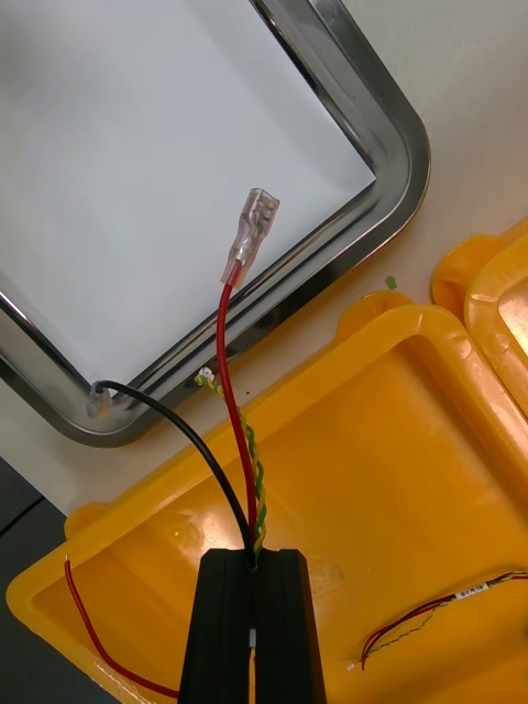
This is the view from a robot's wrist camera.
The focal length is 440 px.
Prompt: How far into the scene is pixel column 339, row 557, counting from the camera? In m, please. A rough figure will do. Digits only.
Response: 0.32

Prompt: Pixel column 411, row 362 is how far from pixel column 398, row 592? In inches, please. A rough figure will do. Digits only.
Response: 7

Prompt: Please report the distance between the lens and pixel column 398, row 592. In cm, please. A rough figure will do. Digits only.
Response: 32

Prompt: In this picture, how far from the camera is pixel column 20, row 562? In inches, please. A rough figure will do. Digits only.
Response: 23

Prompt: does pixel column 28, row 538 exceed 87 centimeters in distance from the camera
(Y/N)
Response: N.

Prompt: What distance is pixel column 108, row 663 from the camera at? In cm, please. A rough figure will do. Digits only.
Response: 27

